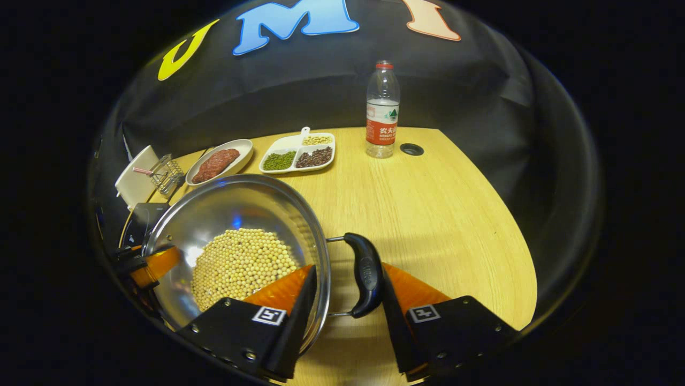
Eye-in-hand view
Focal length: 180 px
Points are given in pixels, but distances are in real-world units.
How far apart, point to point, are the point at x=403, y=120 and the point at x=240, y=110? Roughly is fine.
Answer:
49 cm
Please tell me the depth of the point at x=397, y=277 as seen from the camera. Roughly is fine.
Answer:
11 cm
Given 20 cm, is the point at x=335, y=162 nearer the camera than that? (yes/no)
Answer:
no
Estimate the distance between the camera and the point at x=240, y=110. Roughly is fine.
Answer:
39 cm
